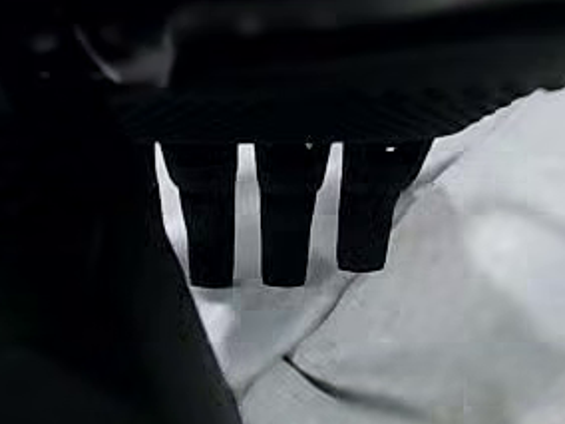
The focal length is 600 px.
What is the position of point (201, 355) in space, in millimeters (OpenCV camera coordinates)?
(-10, 17, 71)

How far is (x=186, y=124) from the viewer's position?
0.07 metres

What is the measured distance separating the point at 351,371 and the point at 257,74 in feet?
0.44

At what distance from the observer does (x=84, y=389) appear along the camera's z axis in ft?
0.19

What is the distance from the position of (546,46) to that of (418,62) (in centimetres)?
1.2

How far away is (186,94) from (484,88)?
0.03 m

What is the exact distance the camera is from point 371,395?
17.3 centimetres

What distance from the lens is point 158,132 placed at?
0.223 ft

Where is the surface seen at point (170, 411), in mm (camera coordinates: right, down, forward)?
(-13, 22, 65)

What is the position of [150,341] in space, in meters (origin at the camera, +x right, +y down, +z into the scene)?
(-0.014, 0.014, 0.063)

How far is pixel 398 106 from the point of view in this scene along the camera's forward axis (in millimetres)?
68

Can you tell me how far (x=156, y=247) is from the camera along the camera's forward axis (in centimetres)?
6.4

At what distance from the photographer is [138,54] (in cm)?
5.6

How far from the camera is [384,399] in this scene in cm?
17.2

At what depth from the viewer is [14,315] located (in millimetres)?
54
